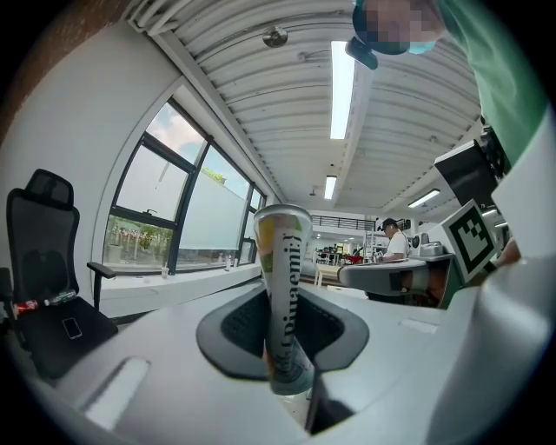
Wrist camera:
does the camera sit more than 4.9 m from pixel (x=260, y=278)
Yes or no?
No.
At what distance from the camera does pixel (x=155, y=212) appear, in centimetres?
About 122.5 cm.
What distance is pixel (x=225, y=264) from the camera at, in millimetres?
About 2595 mm.
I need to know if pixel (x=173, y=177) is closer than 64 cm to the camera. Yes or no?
No.
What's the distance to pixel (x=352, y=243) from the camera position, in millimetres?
About 4933 mm.
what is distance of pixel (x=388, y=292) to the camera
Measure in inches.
About 3.6 in.
